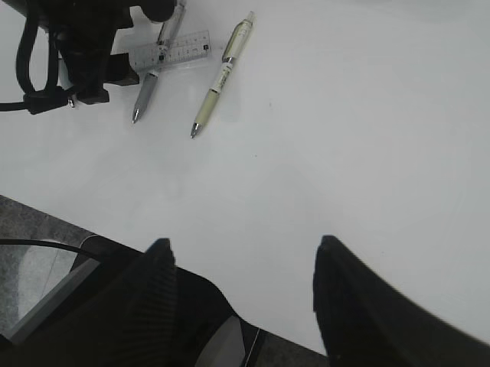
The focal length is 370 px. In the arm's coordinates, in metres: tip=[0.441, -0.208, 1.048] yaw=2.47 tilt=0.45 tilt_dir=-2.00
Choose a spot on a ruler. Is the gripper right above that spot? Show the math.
Ruler: pixel (193, 46)
Spot straight below the gripper: (268, 195)
Error right in the image ≈ -0.081 m
Error up in the image ≈ 0.161 m
Image right, in the arm's axes = (cos(yaw), sin(yaw)) = (cos(2.47), sin(2.47)) = (-0.783, 0.622)
Image up, in the arm's axes = (-sin(yaw), cos(yaw)) = (-0.622, -0.783)
Move = error right × image right + error up × image up = -0.081 × (-0.783, 0.622) + 0.161 × (-0.622, -0.783) = (-0.037, -0.176) m
New position = tip + move = (0.441, -0.208) + (-0.037, -0.176) = (0.404, -0.384) m
Distance to move = √((-0.037)² + (-0.176)²) = 0.180 m
Lined up (within 0.02 m)? 0.180 ≥ 0.02, so no
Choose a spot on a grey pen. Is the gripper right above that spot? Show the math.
Grey pen: pixel (169, 30)
Spot straight below the gripper: (268, 195)
Error right in the image ≈ -0.105 m
Error up in the image ≈ 0.176 m
Image right, in the arm's axes = (cos(yaw), sin(yaw)) = (cos(2.47), sin(2.47)) = (-0.783, 0.622)
Image up, in the arm's axes = (-sin(yaw), cos(yaw)) = (-0.622, -0.783)
Move = error right × image right + error up × image up = -0.105 × (-0.783, 0.622) + 0.176 × (-0.622, -0.783) = (-0.027, -0.203) m
New position = tip + move = (0.441, -0.208) + (-0.027, -0.203) = (0.414, -0.411) m
Distance to move = √((-0.027)² + (-0.203)²) = 0.205 m
Lined up (within 0.02 m)? 0.205 ≥ 0.02, so no
